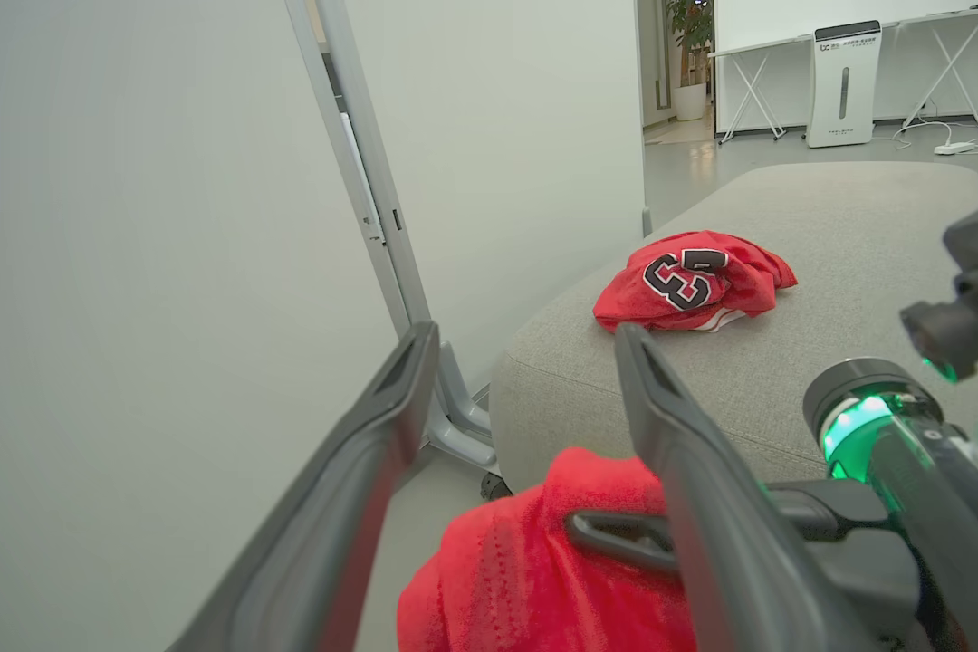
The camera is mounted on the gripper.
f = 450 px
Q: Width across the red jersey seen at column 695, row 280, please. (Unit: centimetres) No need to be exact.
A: 11 cm.
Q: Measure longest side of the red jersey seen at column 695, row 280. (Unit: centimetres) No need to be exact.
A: 21 cm.
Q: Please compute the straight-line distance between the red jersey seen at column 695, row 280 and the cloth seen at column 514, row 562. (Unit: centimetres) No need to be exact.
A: 39 cm.
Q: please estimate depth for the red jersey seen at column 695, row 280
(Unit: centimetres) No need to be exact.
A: 46 cm.
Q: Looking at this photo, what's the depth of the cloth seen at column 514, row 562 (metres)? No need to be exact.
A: 0.13 m.
